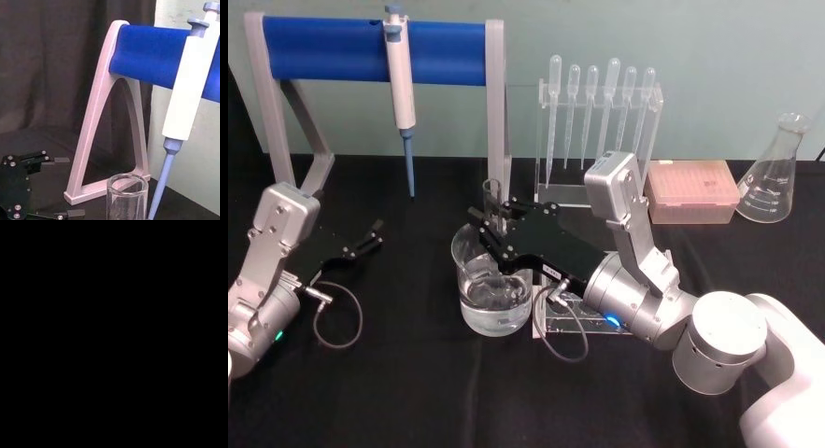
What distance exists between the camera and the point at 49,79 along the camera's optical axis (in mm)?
794

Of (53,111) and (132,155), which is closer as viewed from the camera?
(53,111)

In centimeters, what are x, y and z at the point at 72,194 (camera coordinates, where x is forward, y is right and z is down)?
(49.9, -5.9, 13.4)

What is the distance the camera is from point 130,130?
94.0 centimetres

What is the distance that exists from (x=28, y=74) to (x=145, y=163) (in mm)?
361

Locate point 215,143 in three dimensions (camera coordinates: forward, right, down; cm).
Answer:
(84.7, 27.7, 8.8)

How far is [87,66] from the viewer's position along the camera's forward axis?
2.702 feet

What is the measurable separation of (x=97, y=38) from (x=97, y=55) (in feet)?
0.138

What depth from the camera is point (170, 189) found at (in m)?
0.578

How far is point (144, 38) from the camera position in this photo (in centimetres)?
42.1

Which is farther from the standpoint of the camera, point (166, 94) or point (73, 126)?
point (166, 94)

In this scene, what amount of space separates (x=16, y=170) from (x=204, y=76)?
21.8 centimetres

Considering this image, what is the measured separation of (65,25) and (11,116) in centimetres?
25.4

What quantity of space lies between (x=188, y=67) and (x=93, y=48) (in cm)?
52.2

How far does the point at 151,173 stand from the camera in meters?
1.025

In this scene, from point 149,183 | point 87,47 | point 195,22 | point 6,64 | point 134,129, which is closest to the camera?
point 195,22

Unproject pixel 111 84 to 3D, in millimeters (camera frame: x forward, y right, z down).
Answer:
(490, 2, -38)

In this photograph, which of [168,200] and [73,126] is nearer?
[168,200]

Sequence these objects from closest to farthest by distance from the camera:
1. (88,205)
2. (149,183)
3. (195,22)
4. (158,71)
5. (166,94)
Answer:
1. (195,22)
2. (158,71)
3. (88,205)
4. (149,183)
5. (166,94)

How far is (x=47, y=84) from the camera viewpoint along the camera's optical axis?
79.5 centimetres

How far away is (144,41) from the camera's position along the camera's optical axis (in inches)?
16.51

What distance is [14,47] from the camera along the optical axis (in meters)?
0.727

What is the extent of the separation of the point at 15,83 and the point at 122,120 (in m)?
0.336
